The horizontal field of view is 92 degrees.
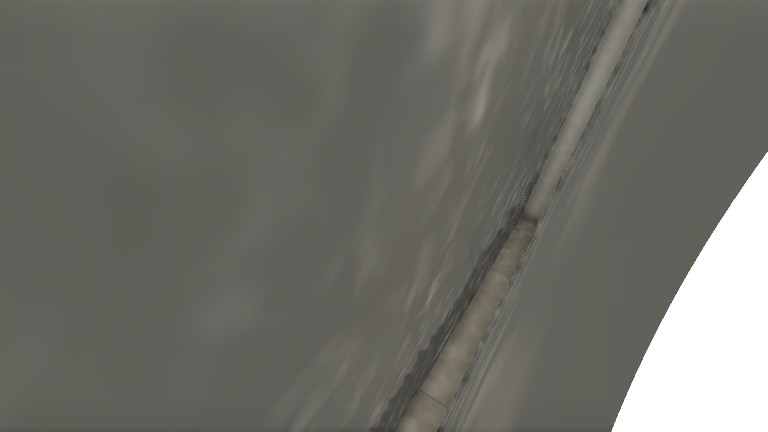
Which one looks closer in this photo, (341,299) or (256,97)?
(256,97)

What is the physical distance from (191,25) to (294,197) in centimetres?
6.4

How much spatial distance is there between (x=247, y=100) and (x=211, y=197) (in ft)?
0.087

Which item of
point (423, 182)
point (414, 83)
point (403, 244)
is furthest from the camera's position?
point (403, 244)

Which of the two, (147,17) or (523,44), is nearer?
(147,17)

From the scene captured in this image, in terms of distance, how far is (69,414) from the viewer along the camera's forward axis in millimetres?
88

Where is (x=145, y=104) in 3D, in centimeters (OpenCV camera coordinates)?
(-4.7, -2.2, 7.3)

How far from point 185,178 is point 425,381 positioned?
0.992 m

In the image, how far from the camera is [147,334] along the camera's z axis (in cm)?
9.8

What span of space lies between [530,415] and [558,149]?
170.7 centimetres

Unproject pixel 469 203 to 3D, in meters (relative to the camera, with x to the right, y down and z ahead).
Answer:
(0.098, -0.014, 0.430)

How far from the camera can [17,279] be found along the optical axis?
0.067m

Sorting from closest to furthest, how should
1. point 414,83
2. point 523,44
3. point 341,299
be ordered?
point 414,83, point 341,299, point 523,44

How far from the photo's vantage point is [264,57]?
0.093 m

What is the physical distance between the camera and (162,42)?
0.233ft

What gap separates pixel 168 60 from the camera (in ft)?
0.241

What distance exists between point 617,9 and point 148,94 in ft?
5.297

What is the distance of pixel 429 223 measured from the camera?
1.012 feet

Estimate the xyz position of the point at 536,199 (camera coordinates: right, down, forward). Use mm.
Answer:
(688, -74, 1690)

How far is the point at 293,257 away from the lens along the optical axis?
0.478 ft

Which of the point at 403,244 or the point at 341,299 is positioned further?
the point at 403,244

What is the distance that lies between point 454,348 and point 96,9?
1114 millimetres

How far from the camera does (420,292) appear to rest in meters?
0.403
